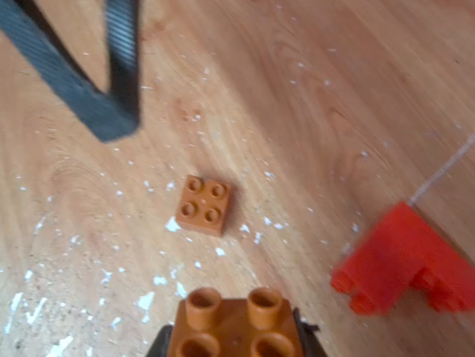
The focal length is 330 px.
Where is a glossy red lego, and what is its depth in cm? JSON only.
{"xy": [404, 256], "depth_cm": 19.7}
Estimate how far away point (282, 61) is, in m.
0.29
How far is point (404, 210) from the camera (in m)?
0.21
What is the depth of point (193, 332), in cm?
8.2
